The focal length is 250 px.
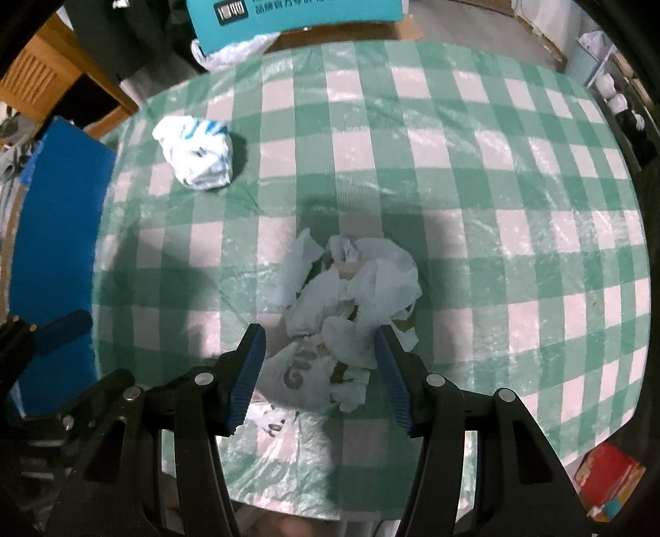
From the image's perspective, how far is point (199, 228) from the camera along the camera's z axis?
18.7cm

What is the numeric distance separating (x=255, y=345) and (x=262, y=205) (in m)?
0.114

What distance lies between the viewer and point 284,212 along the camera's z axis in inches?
7.08

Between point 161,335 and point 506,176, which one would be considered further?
point 161,335

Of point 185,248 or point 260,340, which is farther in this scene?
point 185,248

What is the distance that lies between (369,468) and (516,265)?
17.3 centimetres

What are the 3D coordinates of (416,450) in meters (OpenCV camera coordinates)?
(0.063, 0.119, 0.125)

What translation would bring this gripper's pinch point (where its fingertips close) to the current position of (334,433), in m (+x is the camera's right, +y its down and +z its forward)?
(0.009, 0.071, 0.010)

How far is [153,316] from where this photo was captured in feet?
0.584

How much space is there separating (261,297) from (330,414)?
0.092 metres

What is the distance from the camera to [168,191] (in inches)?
7.65

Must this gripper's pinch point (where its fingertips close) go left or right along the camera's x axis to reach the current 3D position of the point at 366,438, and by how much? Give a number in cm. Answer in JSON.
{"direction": "right", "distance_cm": 2.9}

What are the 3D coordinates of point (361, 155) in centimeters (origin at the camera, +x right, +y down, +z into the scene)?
(3.1, -8.4, 17.6)

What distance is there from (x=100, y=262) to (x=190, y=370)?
0.506ft

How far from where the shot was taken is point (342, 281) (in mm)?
141

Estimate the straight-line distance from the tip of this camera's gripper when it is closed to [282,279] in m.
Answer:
0.050

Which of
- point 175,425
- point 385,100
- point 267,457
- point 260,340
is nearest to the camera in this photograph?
point 175,425

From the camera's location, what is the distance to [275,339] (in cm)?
16.5

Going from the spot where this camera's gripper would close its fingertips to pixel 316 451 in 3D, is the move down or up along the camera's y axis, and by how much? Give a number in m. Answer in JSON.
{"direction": "down", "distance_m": 0.084}

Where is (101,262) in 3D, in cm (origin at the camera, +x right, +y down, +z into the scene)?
(-22.0, -0.5, 18.7)

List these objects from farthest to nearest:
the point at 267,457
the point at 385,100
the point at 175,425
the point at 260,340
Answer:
the point at 385,100, the point at 267,457, the point at 260,340, the point at 175,425

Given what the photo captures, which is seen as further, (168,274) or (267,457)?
(168,274)

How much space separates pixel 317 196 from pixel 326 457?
18.1 centimetres

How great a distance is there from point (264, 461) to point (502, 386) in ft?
0.567

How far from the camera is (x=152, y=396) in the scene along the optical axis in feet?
0.217

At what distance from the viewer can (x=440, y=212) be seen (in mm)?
161

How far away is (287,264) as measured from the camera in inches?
6.39
